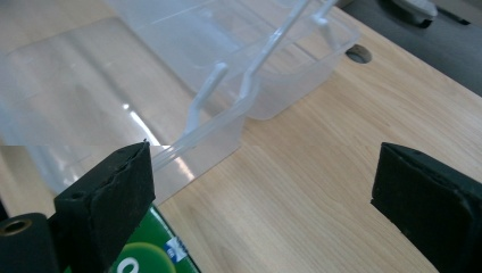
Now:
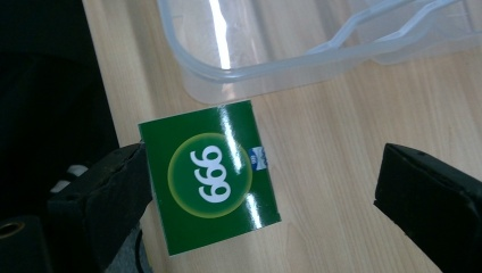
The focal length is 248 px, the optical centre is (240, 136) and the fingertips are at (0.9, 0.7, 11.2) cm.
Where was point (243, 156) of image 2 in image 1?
[160, 254]
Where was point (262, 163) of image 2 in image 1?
[181, 252]
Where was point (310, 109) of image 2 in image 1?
[235, 179]
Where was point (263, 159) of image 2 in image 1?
[181, 248]
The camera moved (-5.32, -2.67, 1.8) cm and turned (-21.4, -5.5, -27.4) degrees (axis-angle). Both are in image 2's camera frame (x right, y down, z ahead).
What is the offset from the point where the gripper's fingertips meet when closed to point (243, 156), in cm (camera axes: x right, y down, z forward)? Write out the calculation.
Same point in image 1: (160, 254)
Lens distortion: small
Corrected for the turn = (160, 254) rotated by (21.4, 5.5, 27.4) degrees = (170, 116)
Disparity in x = 170 - 243 = -73 px
Pixels from centre = 170 - 240 = -70 px
Depth = (focal length * move right - pixels from centre * move ahead) / disparity = (248 * (-5.32) - (-70) * 1.8) / (-73) = (-1319.36 - (-126)) / (-73) = -1193.36 / (-73) = 16.3 cm
Right of the camera = (x - centre x) * depth / focal length = (243 - 240) * 16.3 / 248 = 0.2 cm
Down from the camera = (y - centre y) * depth / focal length = (156 - 136) * 16.3 / 248 = 1.3 cm
Offset = (right, down, depth) - fingertips = (0.2, 1.3, 16.3) - (0.9, 0.7, 11.2) = (-0.7, 0.6, 5.1) cm
Between the fingers? no
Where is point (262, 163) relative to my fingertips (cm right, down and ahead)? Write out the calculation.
Same point in image 1: (181, 252)
Lens distortion: small
Corrected for the turn = (181, 252) rotated by (21.4, 5.5, 27.4) degrees = (187, 124)
Disparity in x = 187 - 262 = -75 px
Pixels from centre = 187 - 240 = -53 px
Depth = (focal length * move right - pixels from centre * move ahead) / disparity = (248 * (-5.32) - (-53) * 1.8) / (-75) = (-1319.36 - (-95.4)) / (-75) = -1223.96 / (-75) = 16.3 cm
Right of the camera = (x - centre x) * depth / focal length = (262 - 240) * 16.3 / 248 = 1.4 cm
Down from the camera = (y - centre y) * depth / focal length = (163 - 136) * 16.3 / 248 = 1.8 cm
Offset = (right, down, depth) - fingertips = (1.4, 1.8, 16.3) - (0.9, 0.7, 11.2) = (0.5, 1.1, 5.1) cm
Between the fingers? no
